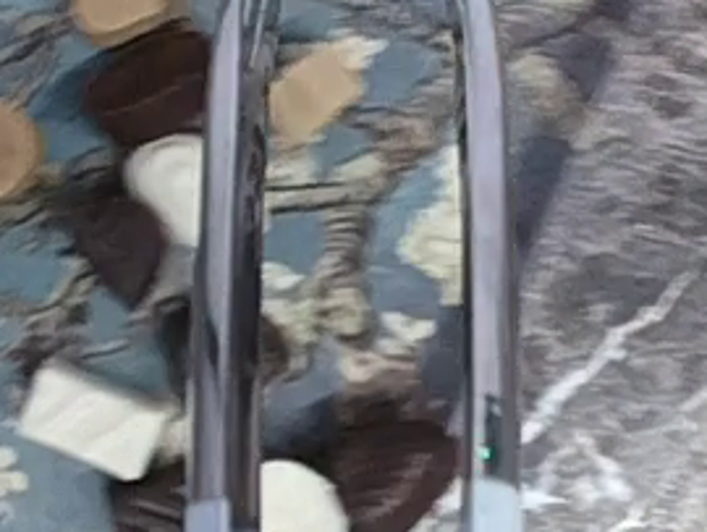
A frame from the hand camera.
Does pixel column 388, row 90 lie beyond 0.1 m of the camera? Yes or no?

Yes.

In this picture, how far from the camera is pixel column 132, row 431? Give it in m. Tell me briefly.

Approximately 0.217 m.

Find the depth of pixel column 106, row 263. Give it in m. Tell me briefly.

It's about 0.218 m away.

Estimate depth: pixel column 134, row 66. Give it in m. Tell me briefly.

About 0.220 m.

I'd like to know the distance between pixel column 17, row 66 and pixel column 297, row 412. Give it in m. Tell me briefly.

The distance is about 0.121 m.

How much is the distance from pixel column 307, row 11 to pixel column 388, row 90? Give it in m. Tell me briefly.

About 0.031 m apart.

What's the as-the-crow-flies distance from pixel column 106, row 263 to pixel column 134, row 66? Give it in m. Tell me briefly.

About 0.050 m apart.

